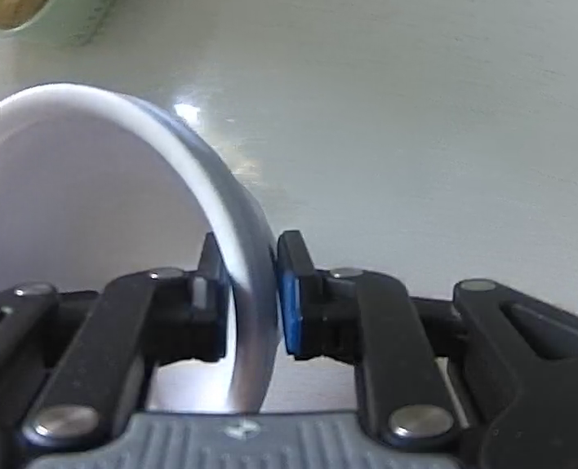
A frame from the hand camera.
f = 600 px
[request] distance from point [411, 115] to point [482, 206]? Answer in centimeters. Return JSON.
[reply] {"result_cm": 5.7}
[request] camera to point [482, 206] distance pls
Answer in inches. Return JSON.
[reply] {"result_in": 10.4}
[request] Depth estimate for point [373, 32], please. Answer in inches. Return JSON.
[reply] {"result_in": 11.8}
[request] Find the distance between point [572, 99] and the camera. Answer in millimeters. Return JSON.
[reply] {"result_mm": 259}
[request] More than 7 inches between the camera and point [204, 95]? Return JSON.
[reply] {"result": true}
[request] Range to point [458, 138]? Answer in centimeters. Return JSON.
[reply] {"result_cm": 27.5}
